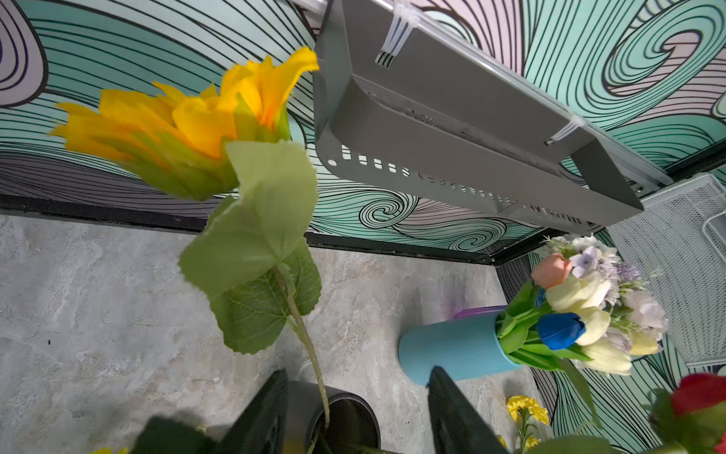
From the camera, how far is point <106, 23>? 22.2cm.
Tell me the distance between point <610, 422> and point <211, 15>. Approximately 96.2cm.
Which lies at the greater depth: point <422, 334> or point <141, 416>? That's point <422, 334>.
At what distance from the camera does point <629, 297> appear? It's roughly 38.2cm from the lens.
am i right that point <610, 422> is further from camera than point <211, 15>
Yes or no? Yes
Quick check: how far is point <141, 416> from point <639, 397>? Roughly 89.0cm.
